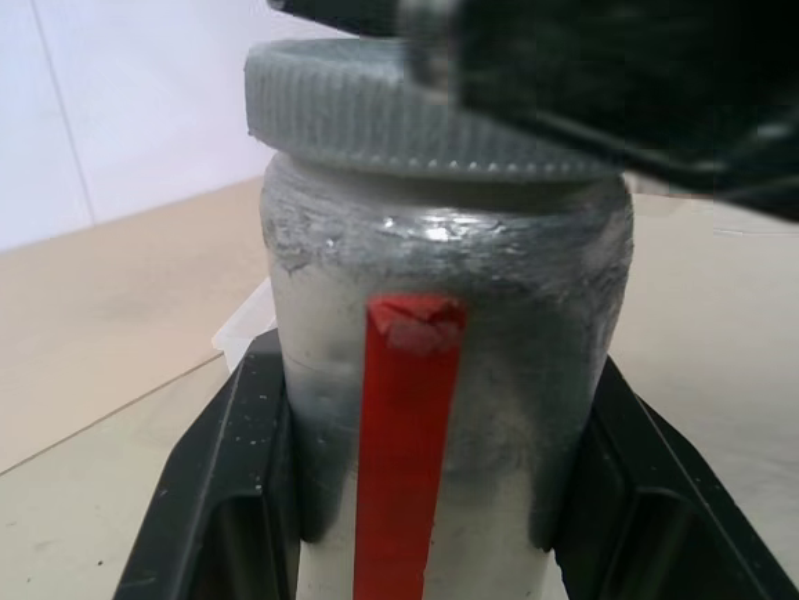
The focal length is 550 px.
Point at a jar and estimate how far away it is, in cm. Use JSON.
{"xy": [443, 389], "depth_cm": 5.7}
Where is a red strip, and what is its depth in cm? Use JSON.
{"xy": [401, 456], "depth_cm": 6.0}
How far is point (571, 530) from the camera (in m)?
0.072
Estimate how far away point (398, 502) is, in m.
0.063
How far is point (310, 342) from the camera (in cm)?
6.2
